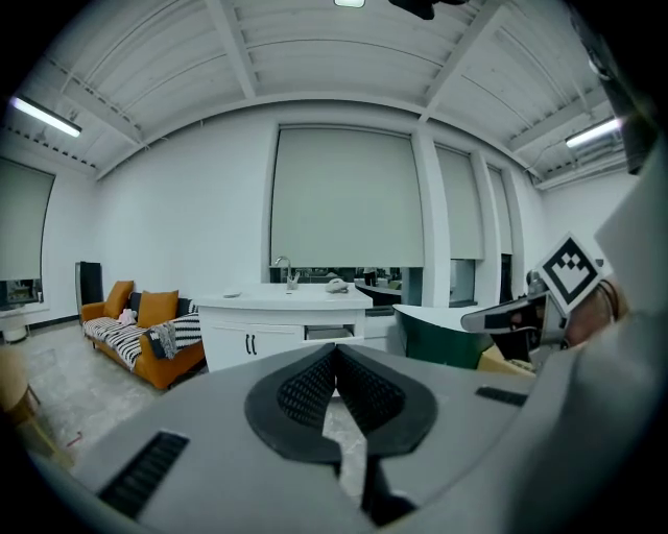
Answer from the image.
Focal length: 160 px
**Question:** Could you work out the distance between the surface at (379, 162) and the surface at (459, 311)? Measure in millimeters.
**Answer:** 1713 millimeters.

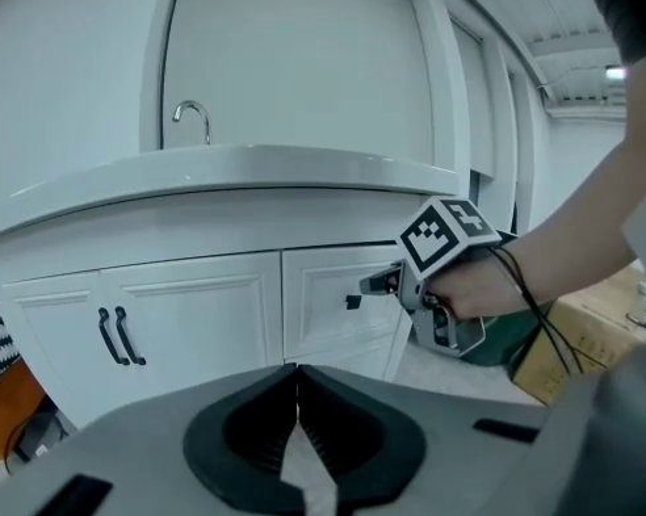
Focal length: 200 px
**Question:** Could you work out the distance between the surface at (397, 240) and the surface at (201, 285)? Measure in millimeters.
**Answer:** 285 millimeters.

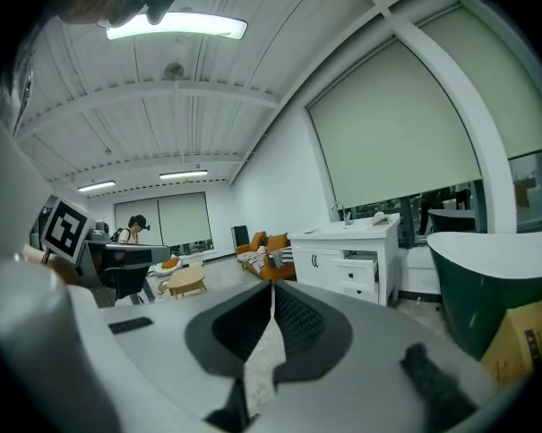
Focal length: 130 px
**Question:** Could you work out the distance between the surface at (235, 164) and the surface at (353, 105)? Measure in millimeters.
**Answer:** 3475 millimeters.

